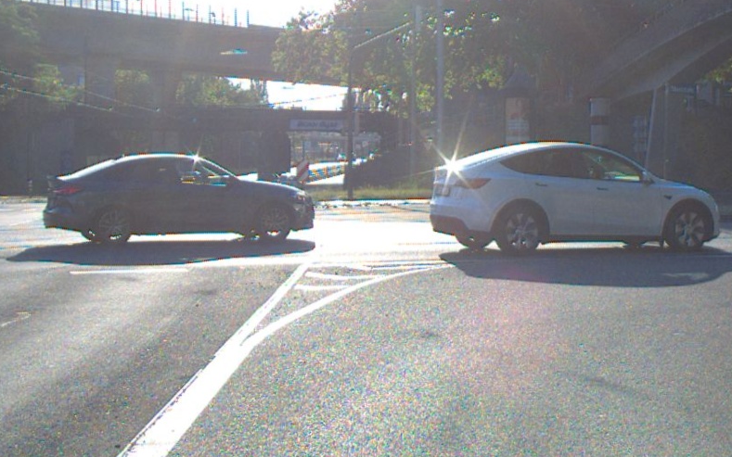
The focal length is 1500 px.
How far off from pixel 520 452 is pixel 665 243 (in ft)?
51.8

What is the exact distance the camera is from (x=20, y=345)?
12.2m

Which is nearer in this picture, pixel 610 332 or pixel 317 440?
pixel 317 440

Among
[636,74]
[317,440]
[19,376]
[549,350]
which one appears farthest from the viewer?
[636,74]

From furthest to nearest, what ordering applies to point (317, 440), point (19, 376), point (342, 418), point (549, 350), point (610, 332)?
point (610, 332) → point (549, 350) → point (19, 376) → point (342, 418) → point (317, 440)

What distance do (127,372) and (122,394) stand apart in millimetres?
902

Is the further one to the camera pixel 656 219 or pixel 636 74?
pixel 636 74

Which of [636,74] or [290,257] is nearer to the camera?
[290,257]

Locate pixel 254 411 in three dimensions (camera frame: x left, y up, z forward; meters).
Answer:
(0.66, -1.03, 9.03)

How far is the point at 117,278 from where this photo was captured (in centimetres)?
1850

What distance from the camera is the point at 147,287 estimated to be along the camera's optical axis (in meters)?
17.4

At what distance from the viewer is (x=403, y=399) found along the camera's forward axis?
30.8ft

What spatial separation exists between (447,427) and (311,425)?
775 millimetres

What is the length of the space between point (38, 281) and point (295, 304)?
13.8 feet

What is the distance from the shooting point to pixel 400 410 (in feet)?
30.1

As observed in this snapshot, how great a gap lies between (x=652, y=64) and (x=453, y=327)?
194ft

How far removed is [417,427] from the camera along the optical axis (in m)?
8.44

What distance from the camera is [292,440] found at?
8.09 meters

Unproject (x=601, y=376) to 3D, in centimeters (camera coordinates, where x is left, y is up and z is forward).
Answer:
(-165, -99, 1047)

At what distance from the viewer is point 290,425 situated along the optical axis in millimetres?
8457

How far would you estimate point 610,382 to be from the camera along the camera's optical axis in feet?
33.4

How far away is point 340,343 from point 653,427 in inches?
160

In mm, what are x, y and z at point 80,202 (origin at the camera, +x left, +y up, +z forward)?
(4568, 404, 24309)
